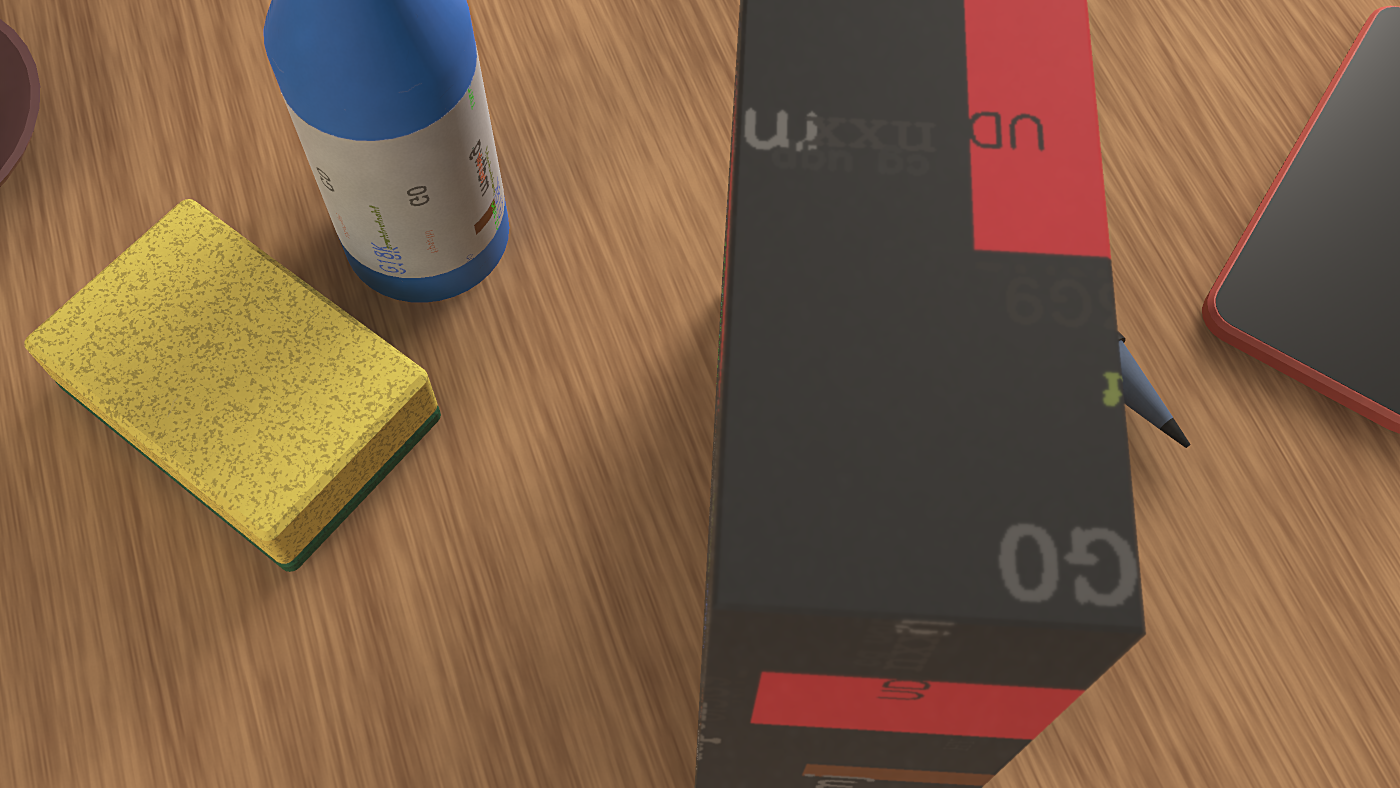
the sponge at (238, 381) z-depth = 0.39 m
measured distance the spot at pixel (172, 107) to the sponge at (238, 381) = 0.13 m
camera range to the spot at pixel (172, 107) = 0.47 m
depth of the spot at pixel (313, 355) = 0.39 m
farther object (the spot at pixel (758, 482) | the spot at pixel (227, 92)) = the spot at pixel (227, 92)
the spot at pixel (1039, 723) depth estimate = 0.24 m
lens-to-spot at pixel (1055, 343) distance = 0.21 m
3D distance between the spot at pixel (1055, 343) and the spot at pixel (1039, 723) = 0.07 m
